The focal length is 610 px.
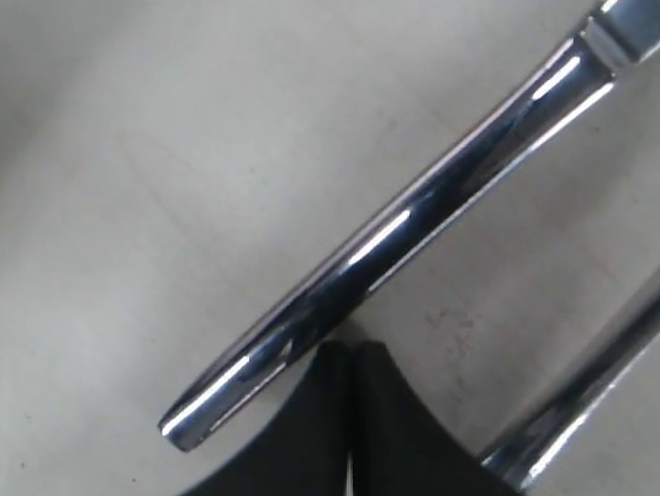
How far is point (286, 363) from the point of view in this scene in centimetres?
11.8

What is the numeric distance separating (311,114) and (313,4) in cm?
1.9

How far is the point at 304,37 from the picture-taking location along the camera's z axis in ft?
0.35

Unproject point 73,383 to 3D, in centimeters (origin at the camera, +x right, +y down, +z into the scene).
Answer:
(-5.4, 2.8, 12.9)

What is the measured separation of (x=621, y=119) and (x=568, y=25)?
1.8 centimetres

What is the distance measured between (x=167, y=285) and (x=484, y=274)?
2.42 inches

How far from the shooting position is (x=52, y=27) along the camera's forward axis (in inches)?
4.41

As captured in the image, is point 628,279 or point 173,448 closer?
point 628,279

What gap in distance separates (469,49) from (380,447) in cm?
6.6

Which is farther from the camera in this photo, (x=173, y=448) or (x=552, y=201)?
(x=173, y=448)

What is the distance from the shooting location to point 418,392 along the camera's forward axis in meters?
0.12

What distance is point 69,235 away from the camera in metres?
0.12

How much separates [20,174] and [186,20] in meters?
0.04

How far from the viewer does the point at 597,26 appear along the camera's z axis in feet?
0.32

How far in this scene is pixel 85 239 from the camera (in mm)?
121

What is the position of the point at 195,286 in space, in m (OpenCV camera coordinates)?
(-0.026, 0.008, 0.120)

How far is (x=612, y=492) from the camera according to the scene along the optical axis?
0.391 feet

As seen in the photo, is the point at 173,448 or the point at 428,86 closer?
the point at 428,86

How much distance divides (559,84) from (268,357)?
0.233ft

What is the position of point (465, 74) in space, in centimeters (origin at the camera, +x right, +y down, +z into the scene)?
(2.3, -3.0, 10.4)

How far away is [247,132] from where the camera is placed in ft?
0.37
